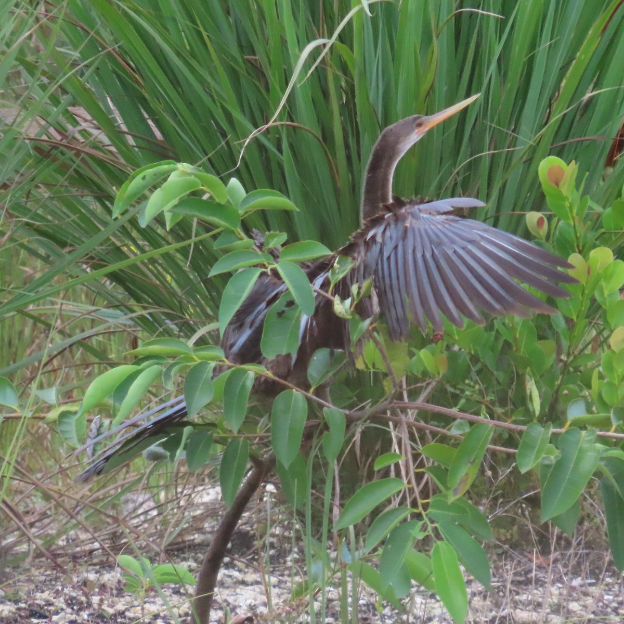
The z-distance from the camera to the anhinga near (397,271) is 1.405 metres.
